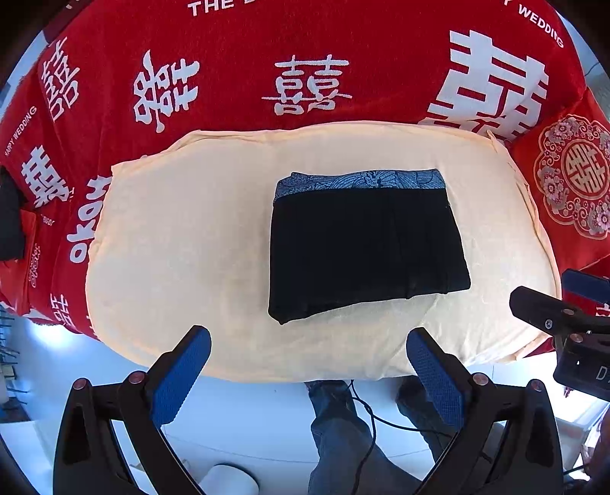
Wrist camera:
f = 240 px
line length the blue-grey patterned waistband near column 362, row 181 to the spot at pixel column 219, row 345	0.344 meters
